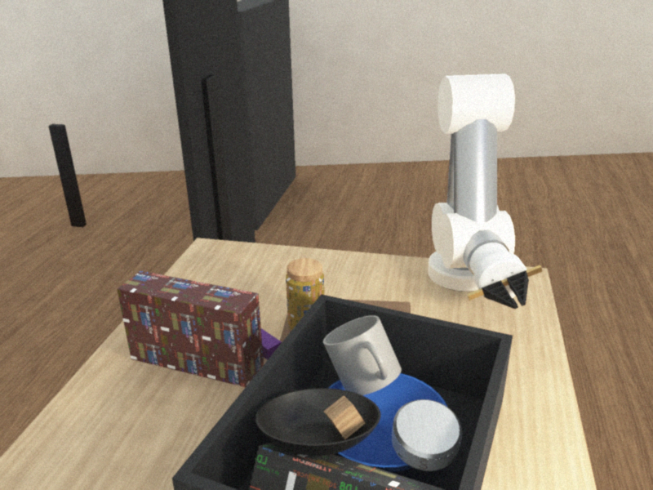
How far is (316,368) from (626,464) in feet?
4.167

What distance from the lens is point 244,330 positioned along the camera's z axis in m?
0.916

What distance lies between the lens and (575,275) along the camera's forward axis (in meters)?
2.728

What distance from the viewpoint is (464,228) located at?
1.080m

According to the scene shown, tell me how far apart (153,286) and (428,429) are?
48.7 centimetres

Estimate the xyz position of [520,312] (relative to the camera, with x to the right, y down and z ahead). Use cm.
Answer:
(36.4, 12.6, 113.6)

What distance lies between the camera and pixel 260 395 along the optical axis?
0.791 m

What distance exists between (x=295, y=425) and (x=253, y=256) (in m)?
0.621

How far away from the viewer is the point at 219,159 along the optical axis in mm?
2038

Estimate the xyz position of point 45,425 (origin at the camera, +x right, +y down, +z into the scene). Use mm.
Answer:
(-414, 265, 891)

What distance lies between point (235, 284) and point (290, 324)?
0.217m

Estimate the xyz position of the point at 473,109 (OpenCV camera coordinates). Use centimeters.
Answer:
(25.8, -23.9, 106.4)

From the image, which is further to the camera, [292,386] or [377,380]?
[292,386]

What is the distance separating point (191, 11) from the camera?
1.780 metres

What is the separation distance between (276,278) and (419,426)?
0.581 m

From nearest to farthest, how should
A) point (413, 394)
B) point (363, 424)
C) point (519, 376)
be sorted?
point (363, 424), point (413, 394), point (519, 376)

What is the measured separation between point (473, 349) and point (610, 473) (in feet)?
3.782

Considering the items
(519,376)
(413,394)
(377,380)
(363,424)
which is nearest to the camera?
(363,424)

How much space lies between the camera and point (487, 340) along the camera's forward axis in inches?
34.33

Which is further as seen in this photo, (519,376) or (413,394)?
(519,376)

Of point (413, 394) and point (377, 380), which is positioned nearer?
point (377, 380)

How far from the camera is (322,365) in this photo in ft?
3.263

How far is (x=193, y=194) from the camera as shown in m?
1.936
